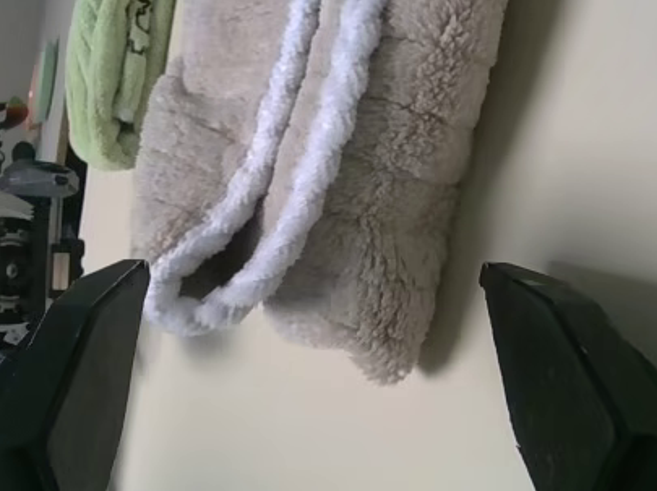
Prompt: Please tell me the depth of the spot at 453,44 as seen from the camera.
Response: ~5.4 inches

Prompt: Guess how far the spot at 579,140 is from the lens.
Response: ~5.7 inches

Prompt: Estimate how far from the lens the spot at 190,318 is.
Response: ~6.0 inches

